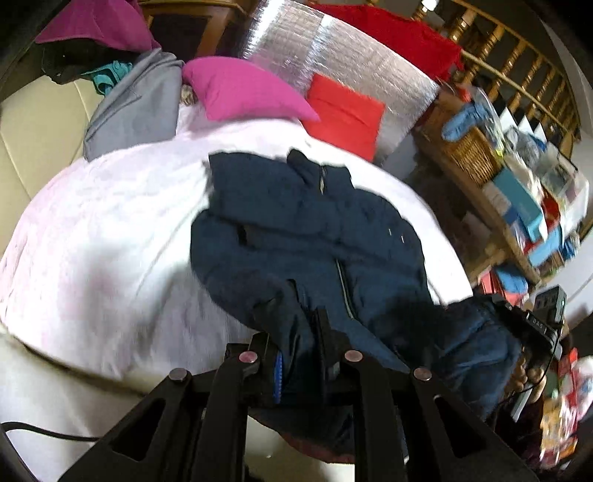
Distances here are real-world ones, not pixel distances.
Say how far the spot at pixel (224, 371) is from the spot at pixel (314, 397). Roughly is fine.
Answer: 44 mm.
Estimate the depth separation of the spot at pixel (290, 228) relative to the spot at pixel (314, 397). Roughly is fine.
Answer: 244 mm.
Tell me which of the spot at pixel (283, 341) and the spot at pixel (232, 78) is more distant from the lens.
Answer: The spot at pixel (232, 78).
